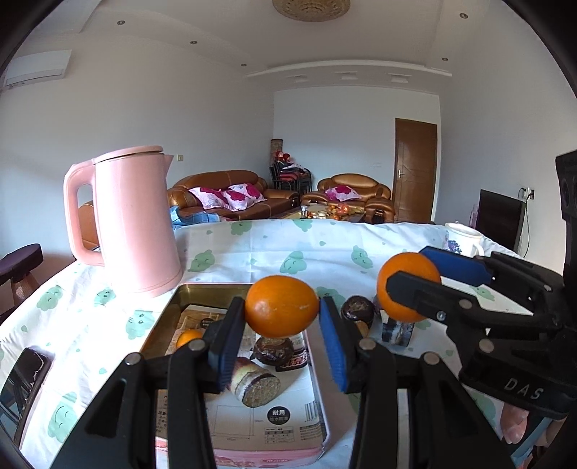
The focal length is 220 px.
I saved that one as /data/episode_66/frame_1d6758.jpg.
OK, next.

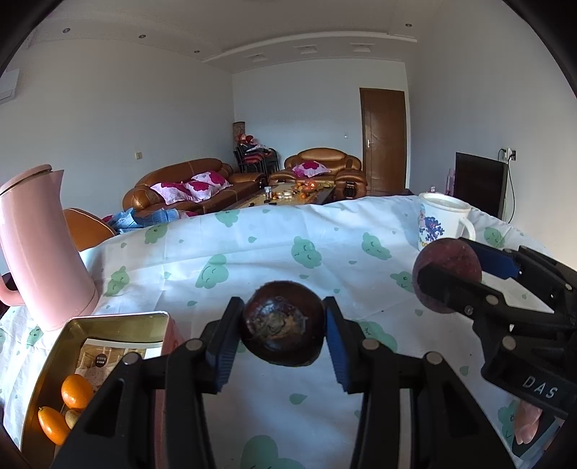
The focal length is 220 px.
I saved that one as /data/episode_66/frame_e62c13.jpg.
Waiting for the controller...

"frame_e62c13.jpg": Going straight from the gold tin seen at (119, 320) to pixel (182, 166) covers three hundred eight centimetres.
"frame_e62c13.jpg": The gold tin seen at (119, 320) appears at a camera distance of seventeen centimetres.
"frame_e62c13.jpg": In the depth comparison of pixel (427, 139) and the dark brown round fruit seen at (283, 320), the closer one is the dark brown round fruit seen at (283, 320).
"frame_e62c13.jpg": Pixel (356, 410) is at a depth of thirteen centimetres.
